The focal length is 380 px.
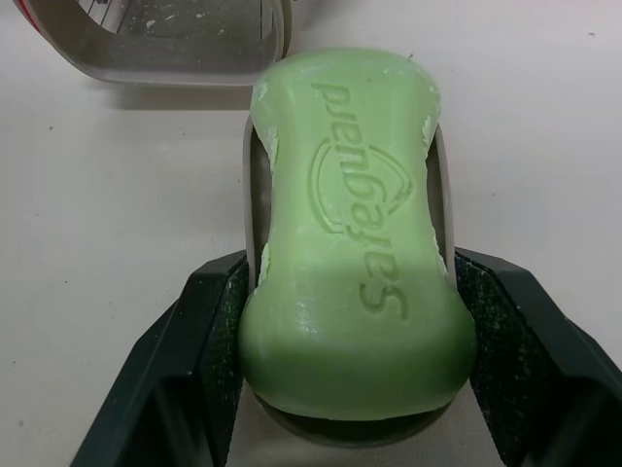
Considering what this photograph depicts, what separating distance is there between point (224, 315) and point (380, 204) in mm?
38

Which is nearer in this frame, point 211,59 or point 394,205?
point 394,205

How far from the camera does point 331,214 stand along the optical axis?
0.077m

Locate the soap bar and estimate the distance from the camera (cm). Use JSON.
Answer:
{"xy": [350, 243], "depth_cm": 7.5}

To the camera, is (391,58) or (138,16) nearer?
(391,58)

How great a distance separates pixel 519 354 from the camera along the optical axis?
0.211 ft

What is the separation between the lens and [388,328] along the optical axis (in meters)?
0.070

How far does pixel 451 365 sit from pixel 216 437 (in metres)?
0.045

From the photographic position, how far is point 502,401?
7.0 centimetres

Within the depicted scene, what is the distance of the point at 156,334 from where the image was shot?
0.210 ft

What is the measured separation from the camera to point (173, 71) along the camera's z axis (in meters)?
0.125

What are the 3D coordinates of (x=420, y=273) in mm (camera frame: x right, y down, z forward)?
(21, 8, 74)

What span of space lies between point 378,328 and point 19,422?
90 mm

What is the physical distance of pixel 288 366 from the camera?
0.228ft

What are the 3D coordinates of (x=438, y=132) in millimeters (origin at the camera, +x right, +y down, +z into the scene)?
(36, -29, 108)

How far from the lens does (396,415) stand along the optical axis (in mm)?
70

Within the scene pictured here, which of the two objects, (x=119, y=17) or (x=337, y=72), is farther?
(x=119, y=17)
